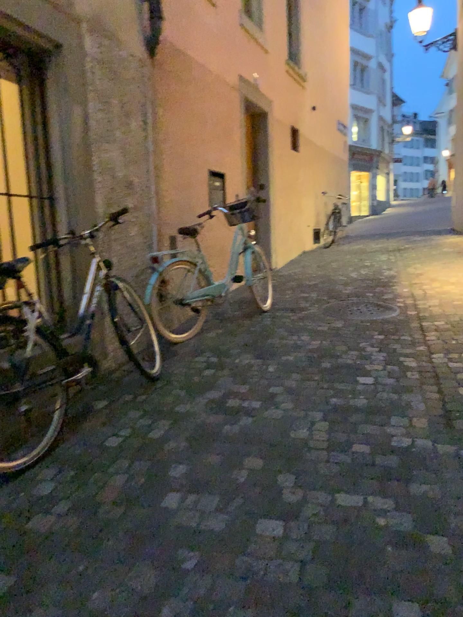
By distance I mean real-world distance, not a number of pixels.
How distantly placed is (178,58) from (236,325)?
93.8 inches

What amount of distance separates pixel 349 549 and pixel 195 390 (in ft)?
4.95

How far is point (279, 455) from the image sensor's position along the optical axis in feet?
7.54

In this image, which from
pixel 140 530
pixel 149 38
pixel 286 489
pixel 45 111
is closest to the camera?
pixel 140 530

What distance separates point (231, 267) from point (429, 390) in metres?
2.09

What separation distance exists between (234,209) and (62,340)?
2.35m

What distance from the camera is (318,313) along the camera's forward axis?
460cm

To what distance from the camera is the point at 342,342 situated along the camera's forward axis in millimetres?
3797

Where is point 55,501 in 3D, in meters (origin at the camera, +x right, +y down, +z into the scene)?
(-0.71, 0.81, 2.08)

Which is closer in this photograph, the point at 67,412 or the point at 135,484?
the point at 135,484

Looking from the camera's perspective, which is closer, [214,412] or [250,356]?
[214,412]

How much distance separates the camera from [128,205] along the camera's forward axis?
3701 mm

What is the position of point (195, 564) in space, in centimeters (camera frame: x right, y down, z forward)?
(-12, 86, 168)

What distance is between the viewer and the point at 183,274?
162 inches

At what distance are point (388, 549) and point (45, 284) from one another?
7.70 ft

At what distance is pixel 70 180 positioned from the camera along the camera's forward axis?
10.2ft

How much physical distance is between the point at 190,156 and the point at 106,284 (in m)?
2.15

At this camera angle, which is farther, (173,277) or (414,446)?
(173,277)

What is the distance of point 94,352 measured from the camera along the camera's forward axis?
333 cm

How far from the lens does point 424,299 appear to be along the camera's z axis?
4875 millimetres

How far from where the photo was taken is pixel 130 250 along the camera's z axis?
12.3ft

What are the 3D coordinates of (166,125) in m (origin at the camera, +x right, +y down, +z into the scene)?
(-0.54, -1.49, 4.31)

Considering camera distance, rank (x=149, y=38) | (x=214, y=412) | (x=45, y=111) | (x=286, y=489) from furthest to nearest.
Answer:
(x=149, y=38), (x=45, y=111), (x=214, y=412), (x=286, y=489)
